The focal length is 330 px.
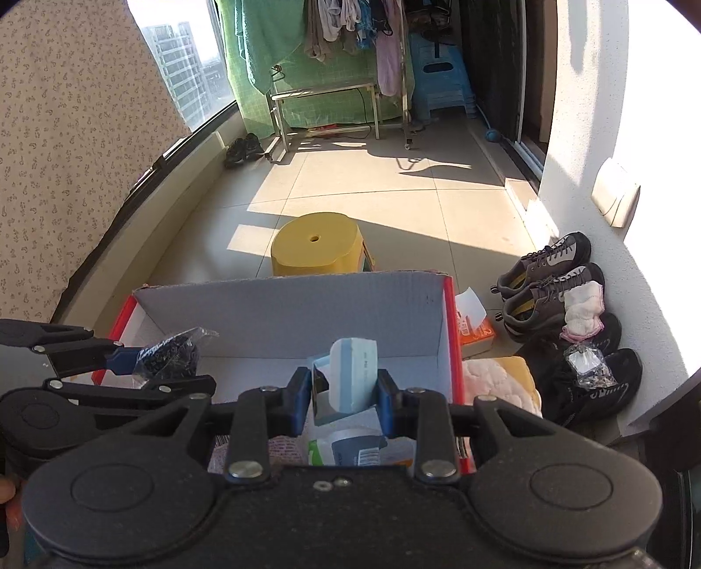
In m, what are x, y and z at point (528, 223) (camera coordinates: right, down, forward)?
(0.608, -0.251, 0.937)

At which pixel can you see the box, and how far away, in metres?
[306, 315], 0.259 metres

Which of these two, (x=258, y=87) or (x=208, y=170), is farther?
(x=208, y=170)

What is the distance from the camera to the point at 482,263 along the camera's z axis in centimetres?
89.2

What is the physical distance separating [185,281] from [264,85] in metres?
0.945

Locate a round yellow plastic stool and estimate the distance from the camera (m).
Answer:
[317, 250], 0.713 m

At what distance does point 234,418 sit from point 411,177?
1329 millimetres

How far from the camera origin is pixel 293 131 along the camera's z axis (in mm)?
1749

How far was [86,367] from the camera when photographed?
154 mm

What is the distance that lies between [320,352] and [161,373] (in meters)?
0.154

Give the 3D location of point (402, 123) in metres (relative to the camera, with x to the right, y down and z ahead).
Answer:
(0.309, -0.929, 1.525)

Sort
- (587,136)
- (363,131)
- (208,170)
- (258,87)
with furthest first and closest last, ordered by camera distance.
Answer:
(363,131) → (208,170) → (258,87) → (587,136)

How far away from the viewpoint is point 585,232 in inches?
23.88

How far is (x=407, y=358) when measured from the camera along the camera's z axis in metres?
0.292

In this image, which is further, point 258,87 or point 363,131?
point 363,131

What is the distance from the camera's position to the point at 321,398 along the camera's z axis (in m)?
0.128

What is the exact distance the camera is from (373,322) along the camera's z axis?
10.14 inches

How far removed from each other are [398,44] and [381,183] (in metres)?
0.714

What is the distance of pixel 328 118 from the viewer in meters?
1.662
